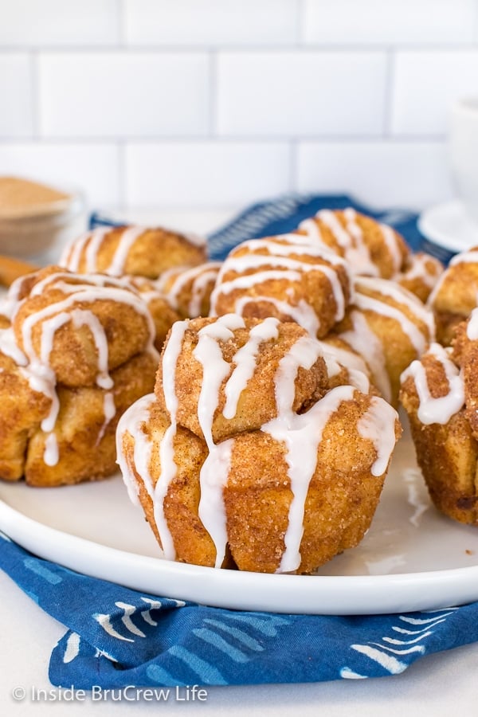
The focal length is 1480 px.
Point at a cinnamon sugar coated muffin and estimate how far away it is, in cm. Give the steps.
Pixel: (256, 448)
Edges: (134, 405), (380, 493)
Size in pixels = sqrt((380 - 134)^2 + (493 - 405)^2) = 261 px
Physical size: about 7.0 cm
Distance = focal length * physical size / size in pixels = 1480 * 7.0 / 261 = 39.7 cm
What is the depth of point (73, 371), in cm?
43.4
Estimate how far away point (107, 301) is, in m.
0.440
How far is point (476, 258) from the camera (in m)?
0.460
